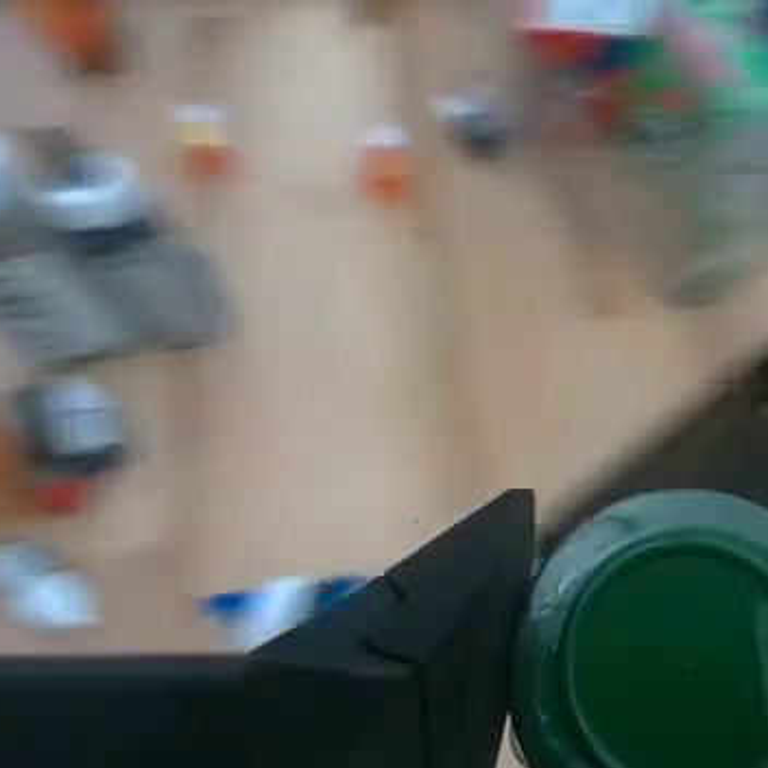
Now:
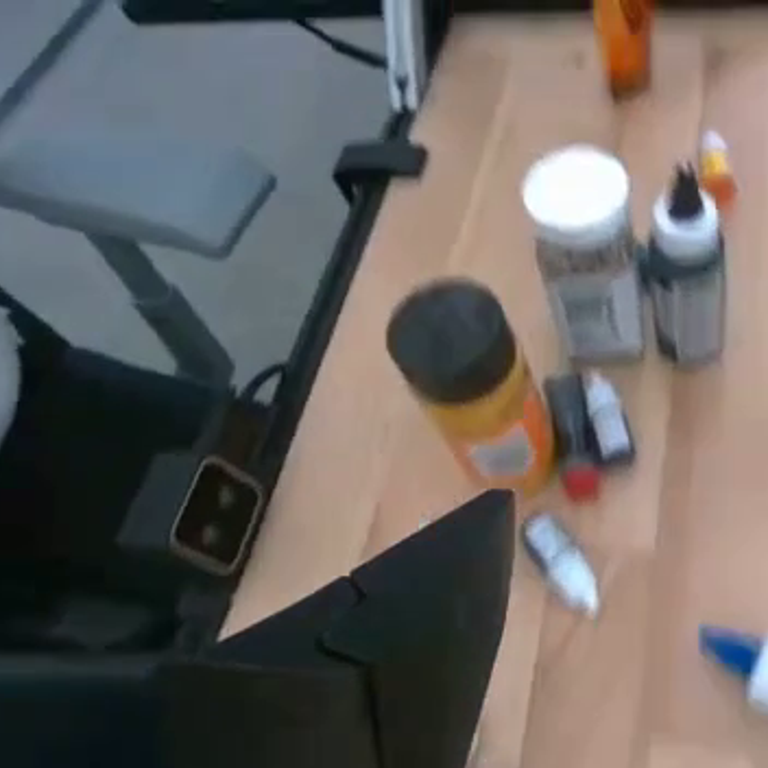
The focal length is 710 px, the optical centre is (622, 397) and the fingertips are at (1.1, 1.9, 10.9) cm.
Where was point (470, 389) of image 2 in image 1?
out of view
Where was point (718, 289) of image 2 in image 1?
[181, 260]
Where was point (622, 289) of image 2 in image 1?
[53, 277]
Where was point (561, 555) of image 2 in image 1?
[37, 580]
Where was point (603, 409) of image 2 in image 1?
[56, 412]
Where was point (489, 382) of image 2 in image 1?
out of view
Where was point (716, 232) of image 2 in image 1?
[134, 198]
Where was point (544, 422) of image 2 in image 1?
out of view
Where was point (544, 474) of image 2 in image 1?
[3, 500]
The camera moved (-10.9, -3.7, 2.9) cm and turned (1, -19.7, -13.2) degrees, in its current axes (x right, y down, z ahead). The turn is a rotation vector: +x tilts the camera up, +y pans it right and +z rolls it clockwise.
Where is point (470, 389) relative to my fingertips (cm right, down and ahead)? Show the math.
In image 1: out of view, so can't triangulate
Estimated depth: about 25.9 cm
Right of the camera = (x - centre x) * depth / focal length = (470 - 622) * 25.9 / 710 = -5.5 cm
Down from the camera = (y - centre y) * depth / focal length = (389 - 397) * 25.9 / 710 = -0.3 cm
From the fingertips = (right, down, depth) - fingertips = (-5.5, -0.3, 25.9) - (1.1, 1.9, 10.9) = (-6.6, -2.2, 15.0) cm
If I closed now, would that point be between the fingertips? no
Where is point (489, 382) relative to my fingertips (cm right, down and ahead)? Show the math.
In image 1: out of view, so can't triangulate
Estimated depth: about 26.3 cm
Right of the camera = (x - centre x) * depth / focal length = (489 - 622) * 26.3 / 710 = -4.9 cm
Down from the camera = (y - centre y) * depth / focal length = (382 - 397) * 26.3 / 710 = -0.6 cm
From the fingertips = (right, down, depth) - fingertips = (-4.9, -0.6, 26.3) - (1.1, 1.9, 10.9) = (-6.0, -2.5, 15.4) cm
If I closed now, would that point be between the fingertips? no
